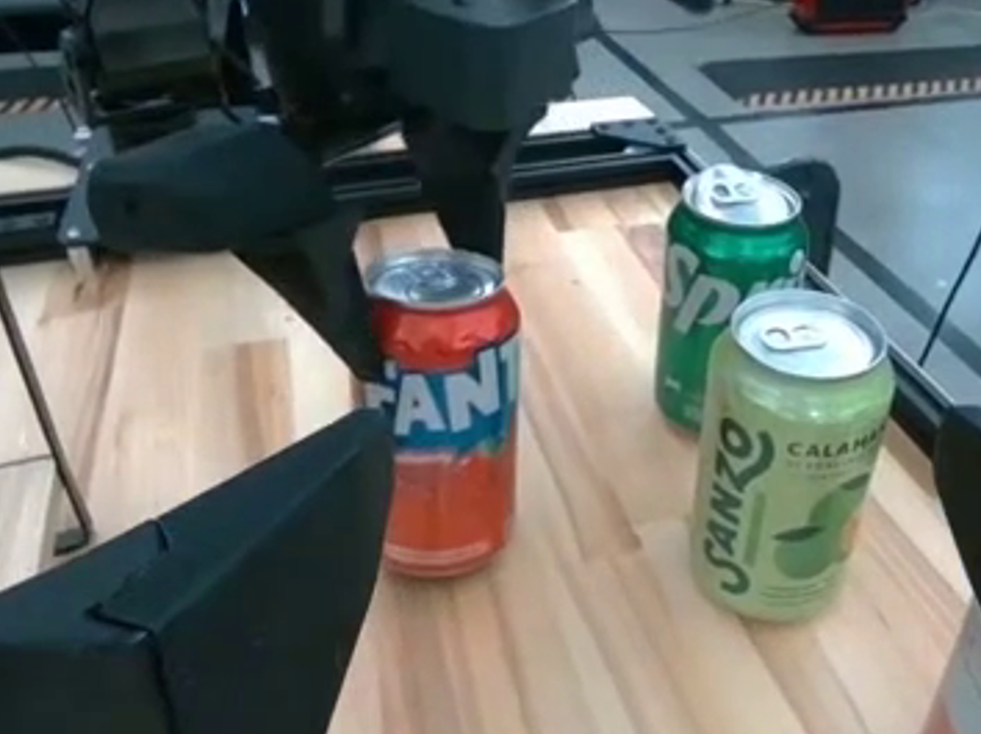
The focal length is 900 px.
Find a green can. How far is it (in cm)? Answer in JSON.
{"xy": [799, 367], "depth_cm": 30.1}
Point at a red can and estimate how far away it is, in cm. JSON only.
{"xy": [447, 308], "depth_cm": 32.5}
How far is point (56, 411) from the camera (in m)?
0.457
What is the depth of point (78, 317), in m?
0.527
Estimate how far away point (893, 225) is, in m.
2.395
